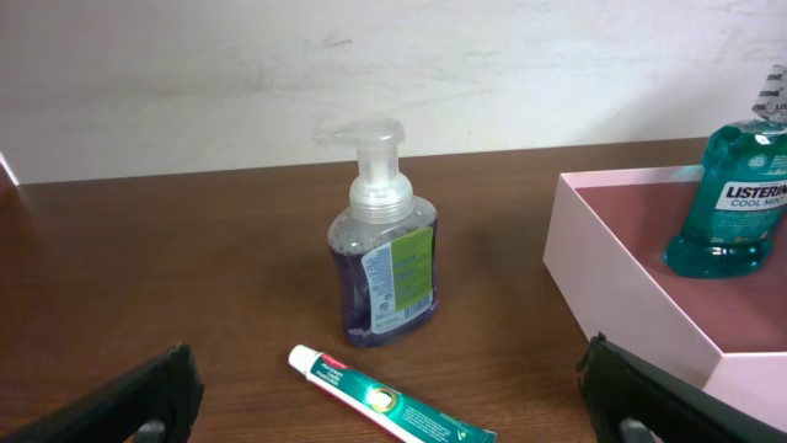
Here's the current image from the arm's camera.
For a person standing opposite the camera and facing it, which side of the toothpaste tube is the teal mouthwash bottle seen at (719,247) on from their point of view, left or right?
Left.
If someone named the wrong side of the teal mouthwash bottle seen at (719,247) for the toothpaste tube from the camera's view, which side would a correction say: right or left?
Left.
